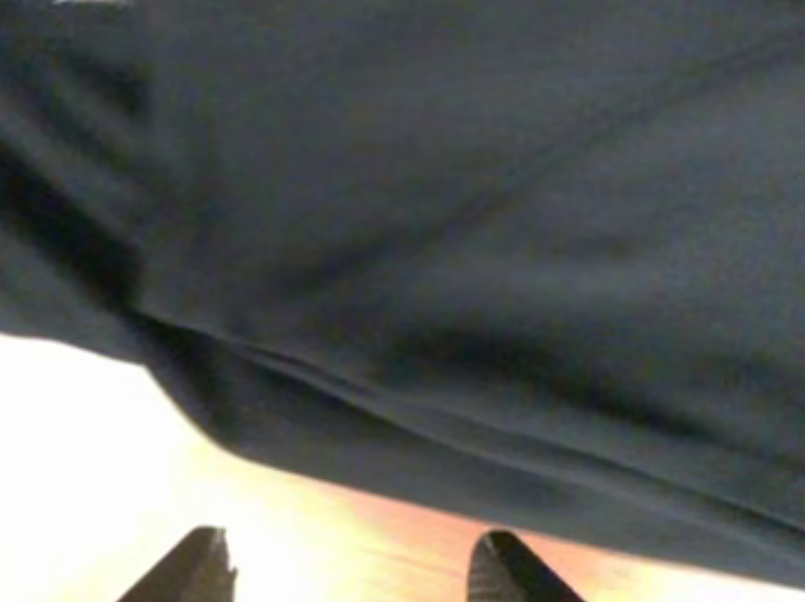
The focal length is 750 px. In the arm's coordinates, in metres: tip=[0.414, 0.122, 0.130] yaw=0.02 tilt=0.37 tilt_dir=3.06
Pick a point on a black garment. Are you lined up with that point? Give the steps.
Black garment: at (552, 187)
Where the gripper would land: (529, 239)
Offset right in the image ≈ 0.005 m
Offset up in the image ≈ 0.016 m
Image right, in the arm's axes = (cos(yaw), sin(yaw)) = (cos(0.02), sin(0.02)) = (1.000, 0.020)
Image up, in the arm's axes = (-sin(yaw), cos(yaw)) = (-0.020, 1.000)
Move = offset right × image right + offset up × image up = 0.005 × (1.000, 0.020) + 0.016 × (-0.020, 1.000) = (0.005, 0.016) m
Goal = tip + move = (0.414, 0.122) + (0.005, 0.016) = (0.419, 0.138) m
Distance to move = √(0.005² + 0.016²) = 0.017 m
Lined up (within 0.02 m)? 0.017 < 0.02, so yes
